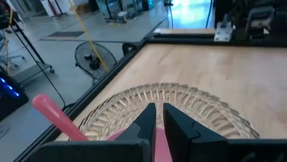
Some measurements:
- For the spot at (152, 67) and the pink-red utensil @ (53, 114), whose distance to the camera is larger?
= spot at (152, 67)
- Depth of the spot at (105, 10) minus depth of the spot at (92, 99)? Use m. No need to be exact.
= 4.3
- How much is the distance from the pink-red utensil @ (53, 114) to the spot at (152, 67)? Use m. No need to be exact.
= 0.4
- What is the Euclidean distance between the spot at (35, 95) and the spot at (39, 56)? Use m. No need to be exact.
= 0.9
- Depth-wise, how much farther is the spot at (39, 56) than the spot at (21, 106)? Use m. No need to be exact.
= 0.7
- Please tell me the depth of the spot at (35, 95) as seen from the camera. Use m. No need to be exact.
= 2.1
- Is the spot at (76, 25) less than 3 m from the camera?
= no
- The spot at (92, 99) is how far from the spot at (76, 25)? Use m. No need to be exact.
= 5.2
